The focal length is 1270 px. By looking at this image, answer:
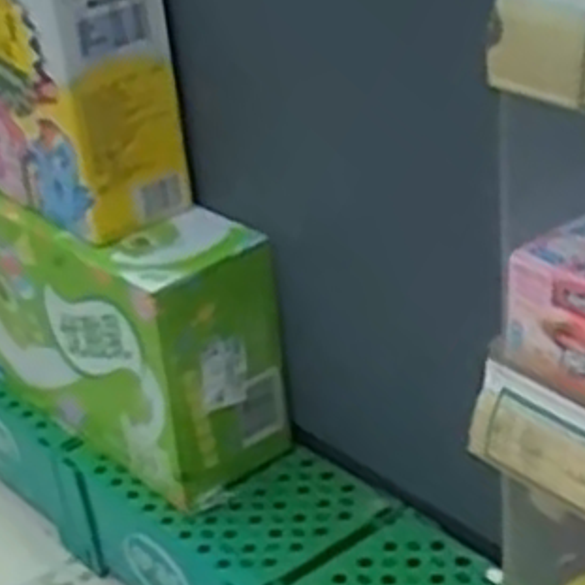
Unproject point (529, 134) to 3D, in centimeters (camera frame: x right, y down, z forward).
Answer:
(10.1, -6.6, 55.1)

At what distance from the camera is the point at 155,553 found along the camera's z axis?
1.02 m

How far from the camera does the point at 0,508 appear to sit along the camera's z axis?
4.476 feet

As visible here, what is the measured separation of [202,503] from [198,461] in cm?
3.9

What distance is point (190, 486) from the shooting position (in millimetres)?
1004

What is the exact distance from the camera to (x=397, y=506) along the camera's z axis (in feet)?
3.24

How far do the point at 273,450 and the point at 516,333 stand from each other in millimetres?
505

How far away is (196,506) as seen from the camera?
100.8 centimetres

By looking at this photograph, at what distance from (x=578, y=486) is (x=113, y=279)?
0.50 metres

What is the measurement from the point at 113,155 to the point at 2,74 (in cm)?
11.4

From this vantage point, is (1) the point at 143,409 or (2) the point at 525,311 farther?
(1) the point at 143,409

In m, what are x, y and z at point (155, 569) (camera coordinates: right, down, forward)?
(-0.113, 0.228, 1.028)

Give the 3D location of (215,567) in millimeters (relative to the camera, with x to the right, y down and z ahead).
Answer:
(-59, 211, 959)

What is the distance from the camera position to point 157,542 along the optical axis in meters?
1.02

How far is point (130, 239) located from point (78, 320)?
0.278ft

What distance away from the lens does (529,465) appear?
0.56 meters

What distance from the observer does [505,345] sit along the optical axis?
57.4 centimetres

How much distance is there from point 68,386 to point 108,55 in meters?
0.29

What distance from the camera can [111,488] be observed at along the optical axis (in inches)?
41.97
